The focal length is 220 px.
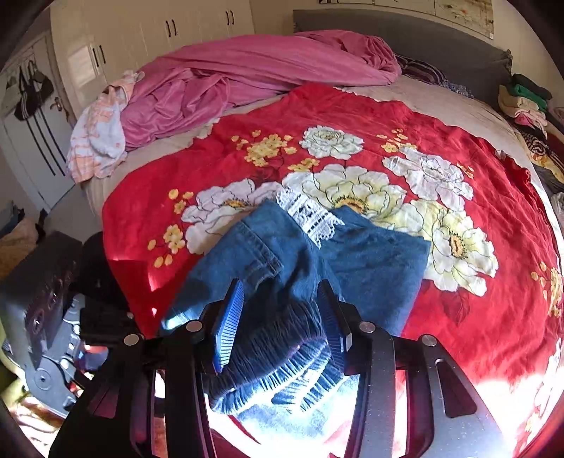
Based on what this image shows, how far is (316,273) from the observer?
6.31 inches

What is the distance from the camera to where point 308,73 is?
61.0cm

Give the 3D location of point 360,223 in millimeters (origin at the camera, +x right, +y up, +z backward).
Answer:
(82, 8, -212)

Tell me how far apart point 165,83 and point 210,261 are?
683 millimetres

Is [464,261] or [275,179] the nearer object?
[464,261]

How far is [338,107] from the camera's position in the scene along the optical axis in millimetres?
503

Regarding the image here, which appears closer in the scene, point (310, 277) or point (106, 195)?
point (310, 277)

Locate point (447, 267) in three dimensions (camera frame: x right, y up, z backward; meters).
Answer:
(0.185, -0.040, -0.184)

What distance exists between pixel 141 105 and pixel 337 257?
2.344ft

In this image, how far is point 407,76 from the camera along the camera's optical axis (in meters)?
1.050

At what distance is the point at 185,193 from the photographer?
12.15 inches

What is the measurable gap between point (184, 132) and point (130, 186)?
0.897 ft

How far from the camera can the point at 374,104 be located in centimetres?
49.7

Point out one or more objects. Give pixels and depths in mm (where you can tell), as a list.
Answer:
- white lace hem [310,215]
- denim pants [370,261]: 177 mm
- gathered waistband [279,349]: 120 mm
- red flowered blanket [476,176]
- bed [458,106]

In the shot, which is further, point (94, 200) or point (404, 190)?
point (94, 200)

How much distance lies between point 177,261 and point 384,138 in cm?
41.3

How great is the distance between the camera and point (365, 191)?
0.270 meters

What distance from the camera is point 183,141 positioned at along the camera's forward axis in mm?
484
